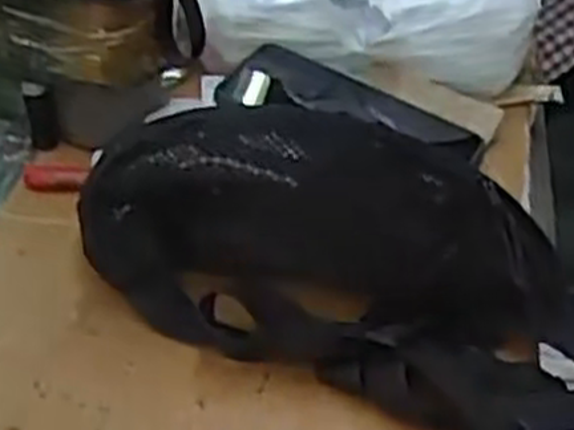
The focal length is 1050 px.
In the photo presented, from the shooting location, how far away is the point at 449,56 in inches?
27.68

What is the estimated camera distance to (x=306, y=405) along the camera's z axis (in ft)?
1.63

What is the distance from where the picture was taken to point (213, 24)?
0.73 m

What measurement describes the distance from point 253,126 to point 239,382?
0.483 feet

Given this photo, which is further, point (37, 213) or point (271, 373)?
point (37, 213)

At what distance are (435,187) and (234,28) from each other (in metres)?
0.25

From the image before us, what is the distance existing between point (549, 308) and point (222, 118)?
7.83 inches

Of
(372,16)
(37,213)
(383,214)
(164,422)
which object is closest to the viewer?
(164,422)

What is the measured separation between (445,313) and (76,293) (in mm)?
192

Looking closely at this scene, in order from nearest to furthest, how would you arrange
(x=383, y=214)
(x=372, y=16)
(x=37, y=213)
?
(x=383, y=214) → (x=37, y=213) → (x=372, y=16)

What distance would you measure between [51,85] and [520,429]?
0.35m

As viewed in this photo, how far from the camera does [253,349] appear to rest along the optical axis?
0.52 m

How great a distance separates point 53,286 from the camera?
55.7cm

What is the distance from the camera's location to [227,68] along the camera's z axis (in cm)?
74.2

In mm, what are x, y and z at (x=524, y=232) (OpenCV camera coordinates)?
(119, 9, 534)

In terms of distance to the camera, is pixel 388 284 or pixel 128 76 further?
pixel 128 76

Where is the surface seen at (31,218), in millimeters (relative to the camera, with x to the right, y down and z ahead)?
(-151, 2, 613)

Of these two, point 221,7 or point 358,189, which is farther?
point 221,7

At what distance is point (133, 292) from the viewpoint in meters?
0.54

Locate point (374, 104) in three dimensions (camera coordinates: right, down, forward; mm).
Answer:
(59, -75, 715)

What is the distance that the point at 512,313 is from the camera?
52.2 cm

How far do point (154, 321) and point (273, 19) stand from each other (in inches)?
10.38

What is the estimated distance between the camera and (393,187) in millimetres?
539
